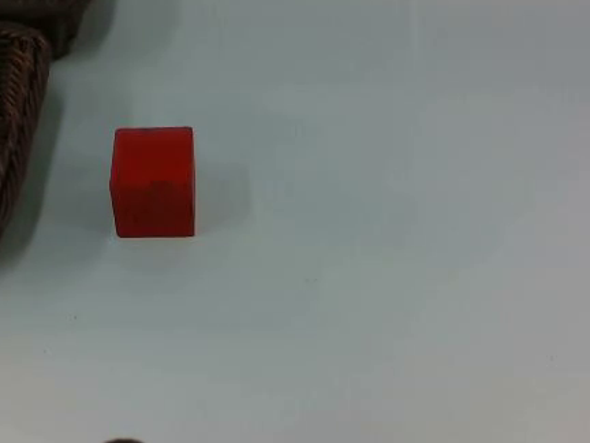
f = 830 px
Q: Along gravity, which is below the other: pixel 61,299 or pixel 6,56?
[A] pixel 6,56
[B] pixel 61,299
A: B
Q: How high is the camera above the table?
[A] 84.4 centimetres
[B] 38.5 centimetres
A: B
